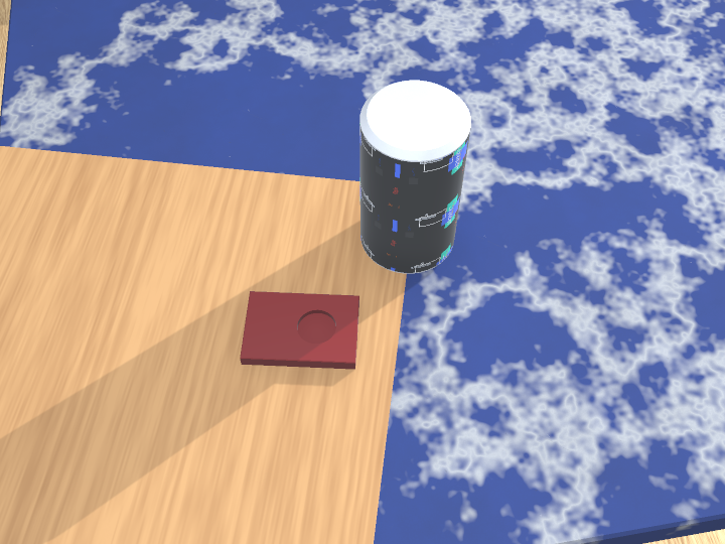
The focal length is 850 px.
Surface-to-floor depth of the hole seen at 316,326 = 0.4 cm
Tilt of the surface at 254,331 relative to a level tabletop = 0°
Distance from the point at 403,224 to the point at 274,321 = 10.5 cm
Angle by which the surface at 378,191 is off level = 90°
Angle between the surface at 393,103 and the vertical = 90°
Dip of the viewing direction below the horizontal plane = 56°
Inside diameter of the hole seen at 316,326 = 2.5 cm
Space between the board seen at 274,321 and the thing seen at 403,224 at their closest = 3.0 cm
